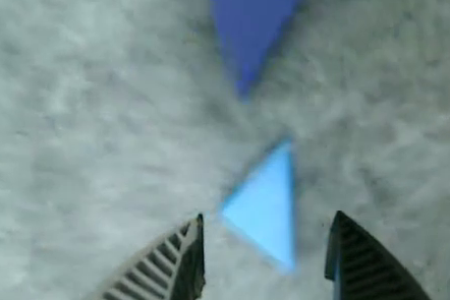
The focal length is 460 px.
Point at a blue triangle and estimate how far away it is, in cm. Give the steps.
Pixel: (257, 210)
Edges: (222, 208), (292, 206)
Apparent size = √((292 − 222)² + (208 − 206)²) = 70 px
Physical size ≈ 2.3 cm
Depth = focal length × physical size ÷ apparent size = 460 × 2.3 ÷ 70 = 15.1 cm
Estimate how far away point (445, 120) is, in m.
0.15
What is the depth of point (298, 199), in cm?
15.8
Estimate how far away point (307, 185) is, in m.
0.16
